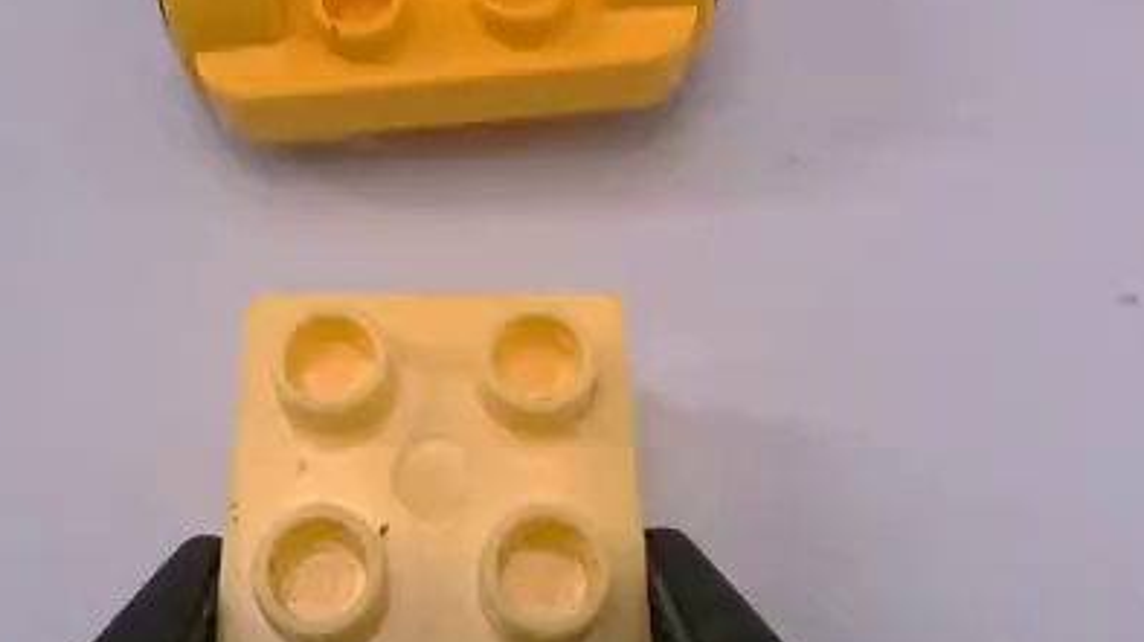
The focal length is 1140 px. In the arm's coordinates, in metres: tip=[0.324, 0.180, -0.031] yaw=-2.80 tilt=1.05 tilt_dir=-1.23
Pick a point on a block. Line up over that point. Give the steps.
Block: pixel (431, 620)
Where the gripper would land: (447, 599)
Error right in the picture ≈ -0.001 m
Error up in the picture ≈ -0.004 m
Picture right, in the arm's axes = (cos(yaw), sin(yaw)) = (cos(-2.80), sin(-2.80)) = (-0.942, -0.335)
Picture up, in the arm's axes = (-sin(yaw), cos(yaw)) = (0.335, -0.942)
Move = error right × picture right + error up × picture up = -0.001 × (-0.942, -0.335) + (-0.004) × (0.335, -0.942) = (0.000, 0.004) m
Target = tip + move = (0.324, 0.180) + (0.000, 0.004) = (0.324, 0.184) m
Distance to move = √(0.000² + 0.004²) = 0.004 m
Lined up before moving (within 0.02 m)? 0.004 < 0.02, so yes
